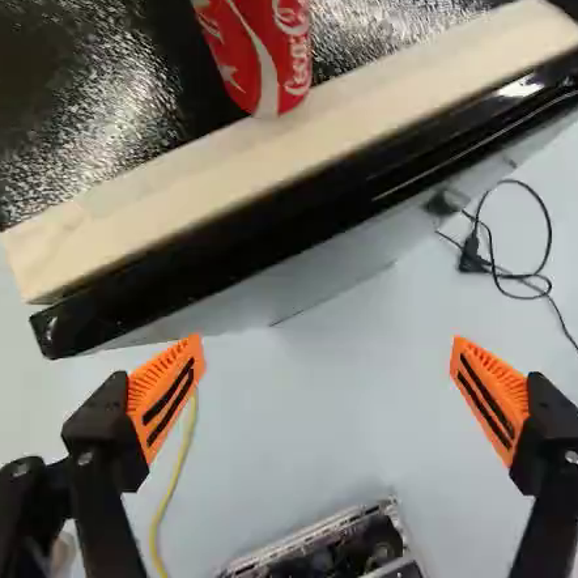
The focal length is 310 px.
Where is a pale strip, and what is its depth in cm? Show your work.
Position in the image: (207, 178)
Edges: (13, 270), (561, 10)
Span in pixels = √((561 − 13)² + (270 − 10)²) = 607 px
True span ≈ 42.3 cm
Distance = focal length × true span ÷ span in pixels = 310 × 42.3 ÷ 607 = 21.6 cm
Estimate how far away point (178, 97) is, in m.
0.21
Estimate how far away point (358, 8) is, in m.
0.22
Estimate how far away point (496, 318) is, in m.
1.01
